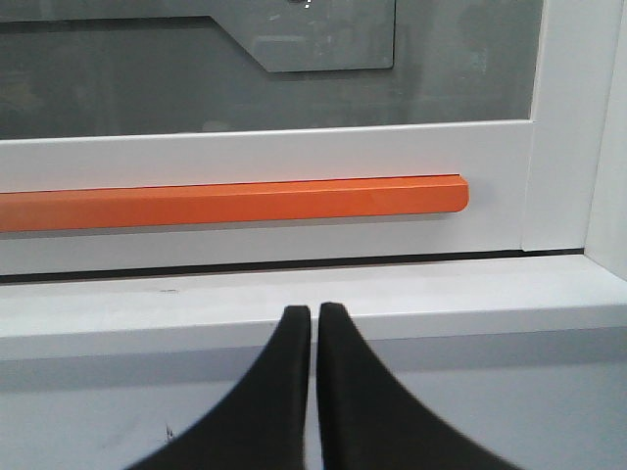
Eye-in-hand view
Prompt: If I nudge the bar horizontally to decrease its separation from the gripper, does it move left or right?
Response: right

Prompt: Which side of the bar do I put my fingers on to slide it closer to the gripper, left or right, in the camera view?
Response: left

